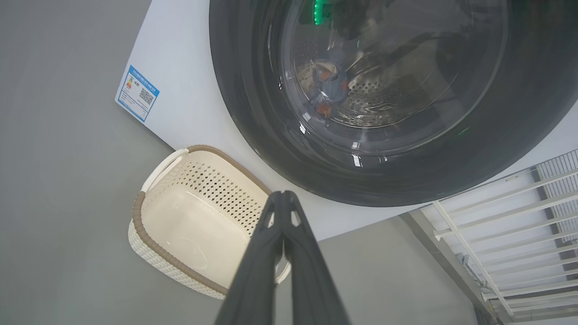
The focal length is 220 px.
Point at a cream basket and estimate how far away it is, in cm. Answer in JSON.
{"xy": [201, 197], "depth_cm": 52.3}
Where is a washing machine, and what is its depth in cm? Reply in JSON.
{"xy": [462, 87], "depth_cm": 29.5}
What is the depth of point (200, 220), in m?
0.50
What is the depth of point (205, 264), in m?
0.46
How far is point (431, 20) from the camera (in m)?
0.27
